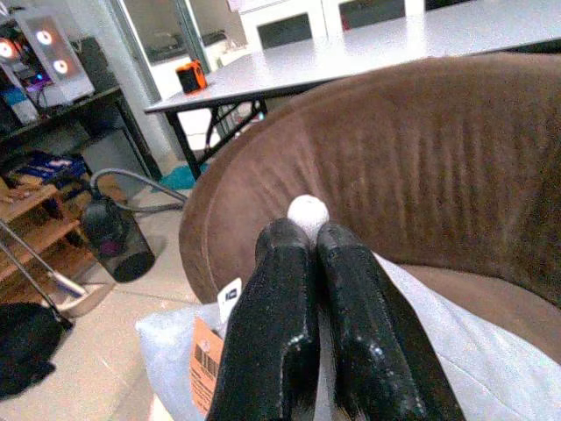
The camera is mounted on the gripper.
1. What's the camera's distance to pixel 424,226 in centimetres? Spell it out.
Sixty-seven centimetres
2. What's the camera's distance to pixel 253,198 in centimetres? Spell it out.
Sixty-eight centimetres
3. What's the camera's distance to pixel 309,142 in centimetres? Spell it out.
Seventy-one centimetres
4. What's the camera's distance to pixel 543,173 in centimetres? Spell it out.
Fifty-four centimetres
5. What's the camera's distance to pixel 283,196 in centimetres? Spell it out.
Seventy centimetres
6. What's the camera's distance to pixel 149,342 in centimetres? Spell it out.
Twenty-nine centimetres
